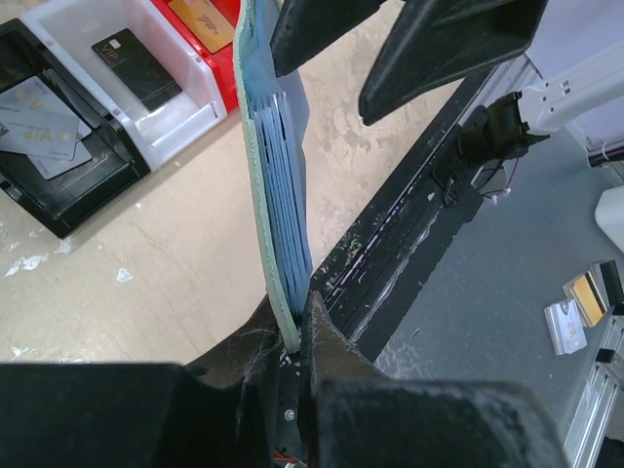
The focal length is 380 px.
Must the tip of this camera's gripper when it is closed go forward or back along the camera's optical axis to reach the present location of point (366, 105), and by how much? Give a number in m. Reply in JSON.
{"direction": "back", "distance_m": 0.023}

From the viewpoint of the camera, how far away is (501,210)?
2.253ft

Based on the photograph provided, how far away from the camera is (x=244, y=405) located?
0.05 m

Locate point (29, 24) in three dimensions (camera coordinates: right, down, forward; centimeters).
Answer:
(-28.2, -20.8, 36.9)

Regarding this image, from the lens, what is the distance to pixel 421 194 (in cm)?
62.4

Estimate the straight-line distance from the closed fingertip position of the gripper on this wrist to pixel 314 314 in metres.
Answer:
0.03

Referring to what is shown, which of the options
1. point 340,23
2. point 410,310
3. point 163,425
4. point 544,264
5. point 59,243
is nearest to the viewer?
point 163,425

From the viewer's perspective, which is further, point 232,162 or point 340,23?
point 232,162

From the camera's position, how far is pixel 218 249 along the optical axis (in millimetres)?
485

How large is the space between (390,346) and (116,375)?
556 mm

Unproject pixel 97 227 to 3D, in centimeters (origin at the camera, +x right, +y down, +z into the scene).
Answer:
(-25.3, -1.1, 43.5)

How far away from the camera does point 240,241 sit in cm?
49.8

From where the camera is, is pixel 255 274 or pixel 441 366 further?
pixel 441 366

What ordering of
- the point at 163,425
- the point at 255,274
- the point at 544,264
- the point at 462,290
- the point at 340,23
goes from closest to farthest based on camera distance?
the point at 163,425
the point at 340,23
the point at 255,274
the point at 462,290
the point at 544,264

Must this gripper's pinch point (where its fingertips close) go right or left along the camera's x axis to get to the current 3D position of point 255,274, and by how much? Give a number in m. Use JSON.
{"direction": "left", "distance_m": 0.072}

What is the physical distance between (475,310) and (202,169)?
1.579 ft

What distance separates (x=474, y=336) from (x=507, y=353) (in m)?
0.08

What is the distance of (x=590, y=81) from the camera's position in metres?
0.44

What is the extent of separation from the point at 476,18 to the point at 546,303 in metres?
0.70

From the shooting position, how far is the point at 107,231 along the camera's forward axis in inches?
17.25

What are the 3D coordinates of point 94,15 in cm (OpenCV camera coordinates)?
(-25.3, -25.2, 42.5)

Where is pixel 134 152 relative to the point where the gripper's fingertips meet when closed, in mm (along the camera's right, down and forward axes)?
(-193, -118, 266)

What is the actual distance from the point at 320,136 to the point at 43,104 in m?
0.35

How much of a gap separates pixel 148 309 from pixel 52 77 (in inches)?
11.24

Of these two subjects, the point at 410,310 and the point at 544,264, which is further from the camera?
the point at 544,264

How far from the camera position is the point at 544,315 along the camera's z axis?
0.69 metres

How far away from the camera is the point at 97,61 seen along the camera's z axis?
46.0 cm
